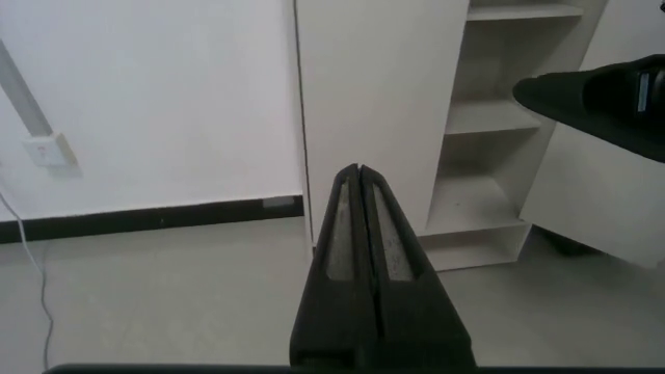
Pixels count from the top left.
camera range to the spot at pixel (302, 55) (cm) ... 51.6
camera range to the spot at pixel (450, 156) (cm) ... 100.6
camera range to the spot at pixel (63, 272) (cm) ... 87.1
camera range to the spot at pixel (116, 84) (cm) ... 77.4
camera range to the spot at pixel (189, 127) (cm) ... 85.2
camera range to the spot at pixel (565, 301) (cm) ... 82.8
